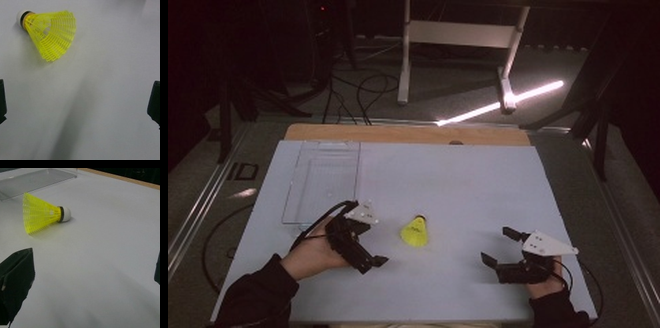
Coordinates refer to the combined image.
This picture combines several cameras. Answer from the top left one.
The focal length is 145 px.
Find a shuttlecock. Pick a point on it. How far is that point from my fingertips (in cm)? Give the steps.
Where the fingertips would meet: at (75, 89), depth ≈ 11.4 cm
Shuttlecock: at (50, 33), depth ≈ 20.5 cm
Forward = object depth − fingertip depth = 20.5 − 11.4 = 9.1 cm
Right of the fingertips ≈ -2.7 cm
Down from the fingertips ≈ -7.4 cm
Total distance = √(forward² + right² + down²) = √(9.1² + (-2.7)² + (-7.4)²) = 12.0 cm
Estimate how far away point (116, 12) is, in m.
0.24
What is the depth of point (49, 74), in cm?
19.6
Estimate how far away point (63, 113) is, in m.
0.18
